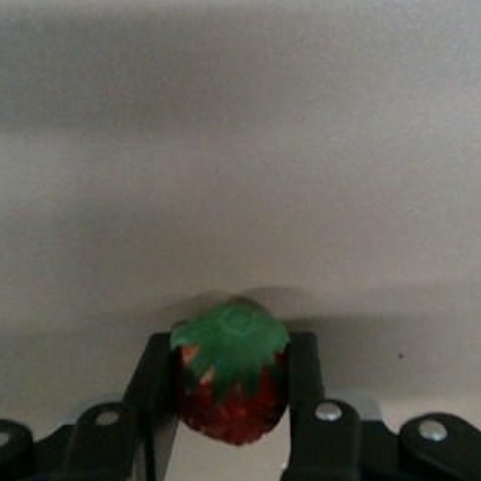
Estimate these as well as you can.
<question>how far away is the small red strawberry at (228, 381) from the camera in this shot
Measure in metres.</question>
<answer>0.14 metres</answer>
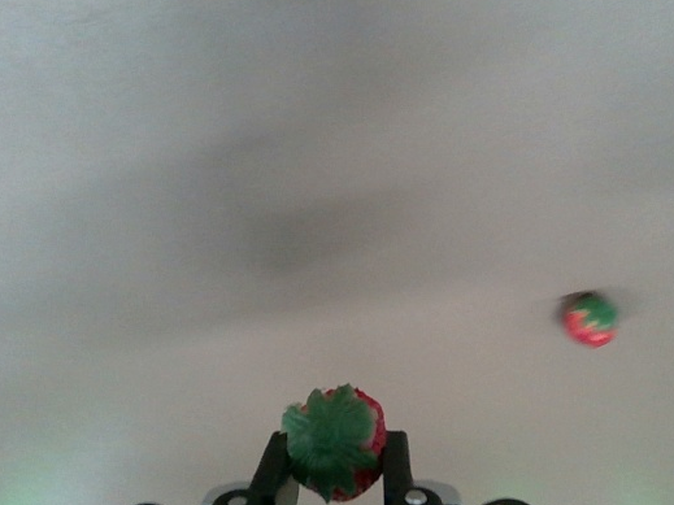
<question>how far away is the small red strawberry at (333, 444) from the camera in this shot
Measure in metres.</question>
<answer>0.14 metres</answer>
